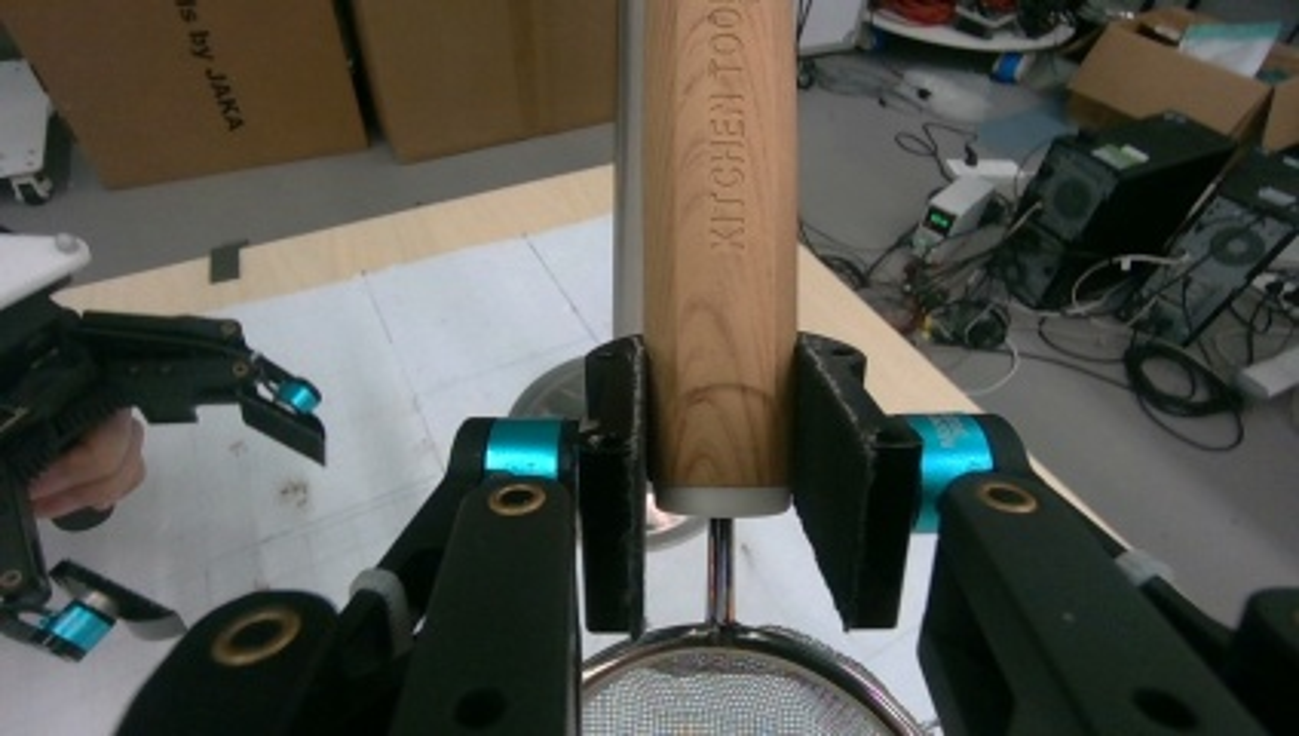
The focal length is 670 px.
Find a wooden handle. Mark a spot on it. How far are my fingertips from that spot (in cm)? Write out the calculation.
Where the fingertips would meet: pixel (701, 406), depth: about 11.2 cm
Wooden handle: pixel (718, 41), depth: about 10.0 cm
Forward = object depth - fingertip depth = 10.0 - 11.2 = -1.2 cm
Right of the fingertips: about 0.2 cm
Down from the fingertips: about -5.5 cm
Total distance = sqrt(forward^2 + right^2 + down^2) = sqrt((-1.2)^2 + 0.2^2 + (-5.5)^2) = 5.6 cm
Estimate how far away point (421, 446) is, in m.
0.40
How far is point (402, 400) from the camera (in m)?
0.42
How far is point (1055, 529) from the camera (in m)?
0.06
